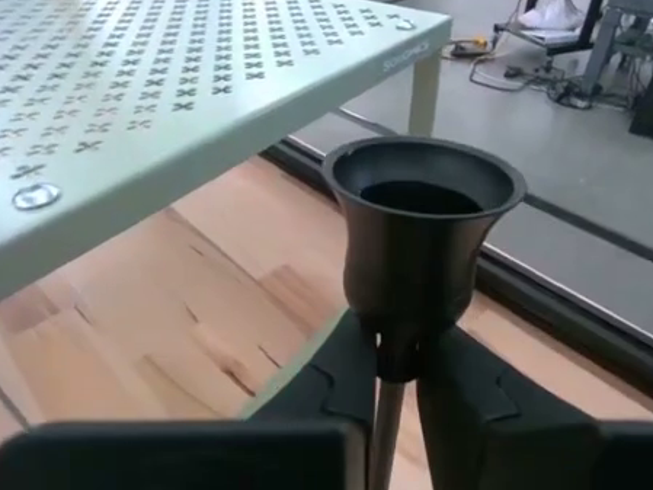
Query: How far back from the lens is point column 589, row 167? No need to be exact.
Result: Somewhere near 78in.
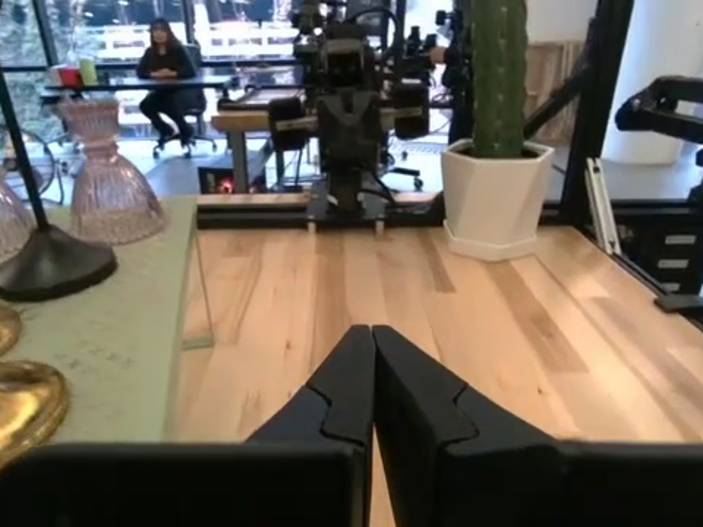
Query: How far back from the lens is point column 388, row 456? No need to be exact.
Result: Somewhere near 3in.
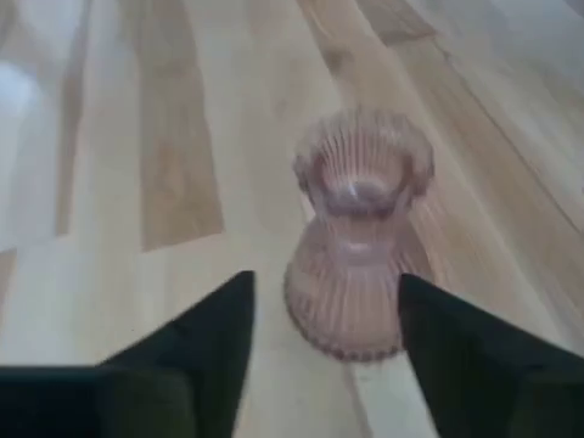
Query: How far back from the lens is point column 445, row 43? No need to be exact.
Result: Somewhere near 10in.
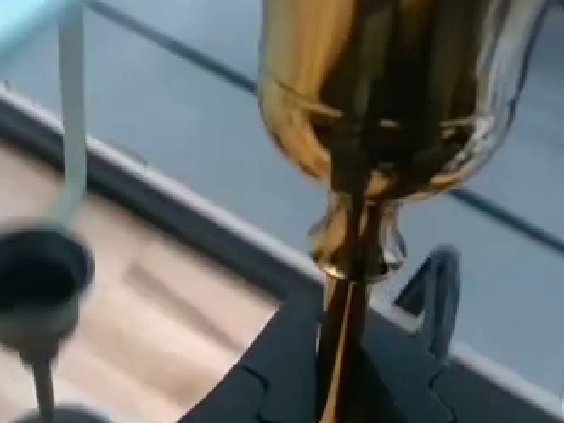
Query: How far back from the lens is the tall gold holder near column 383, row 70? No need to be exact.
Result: Somewhere near 3in.
